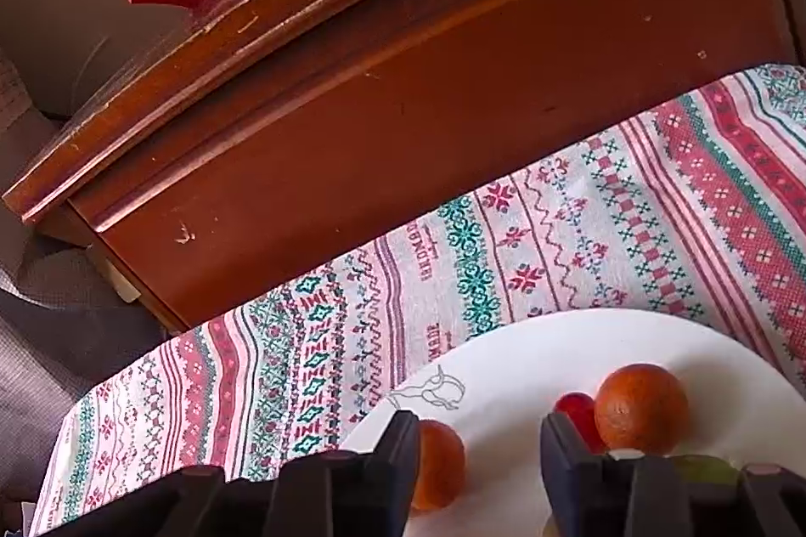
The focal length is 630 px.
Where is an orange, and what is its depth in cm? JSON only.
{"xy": [640, 403], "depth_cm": 19.0}
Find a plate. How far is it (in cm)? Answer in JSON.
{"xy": [493, 387], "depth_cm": 24.9}
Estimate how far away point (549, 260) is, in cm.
29.7
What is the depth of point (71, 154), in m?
0.300
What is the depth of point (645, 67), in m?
0.304
